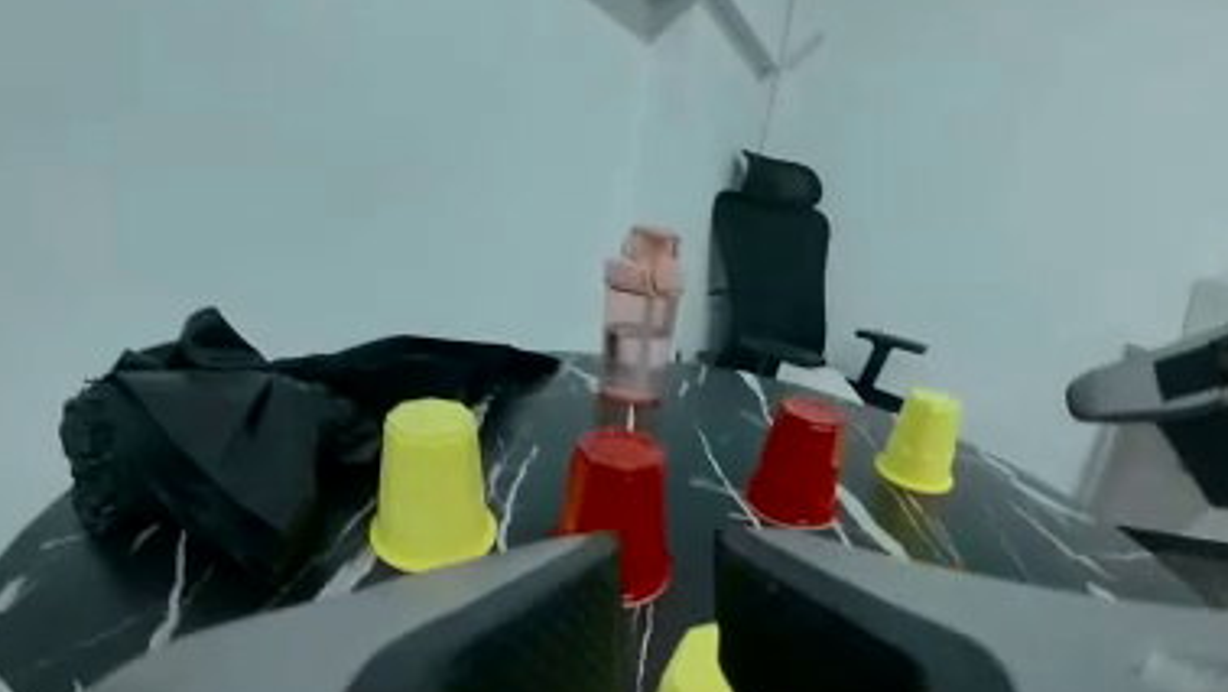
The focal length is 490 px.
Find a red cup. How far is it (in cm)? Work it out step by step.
Position in the image: (618, 469)
Edges: (559, 520), (663, 513)
Span in pixels = √((663 - 559)² + (520 - 513)²) = 104 px
Real span ≈ 5.4 cm
Depth = focal length × real span / span in pixels = 490 × 5.4 / 104 = 25.4 cm
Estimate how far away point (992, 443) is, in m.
1.50
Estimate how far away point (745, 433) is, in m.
0.47
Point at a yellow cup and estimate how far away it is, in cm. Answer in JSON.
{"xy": [430, 479], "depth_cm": 23.4}
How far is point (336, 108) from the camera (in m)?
0.51
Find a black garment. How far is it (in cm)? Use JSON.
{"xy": [206, 440], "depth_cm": 19.3}
